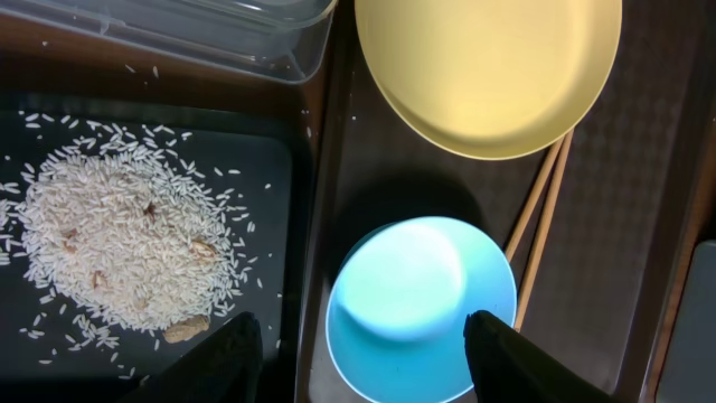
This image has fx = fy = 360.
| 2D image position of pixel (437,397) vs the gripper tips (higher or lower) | lower |
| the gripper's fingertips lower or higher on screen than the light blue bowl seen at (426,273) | lower |
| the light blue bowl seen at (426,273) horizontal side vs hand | right |
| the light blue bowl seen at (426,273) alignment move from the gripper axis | right by 0.048m, down by 0.088m |
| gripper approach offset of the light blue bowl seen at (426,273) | 0.140m |
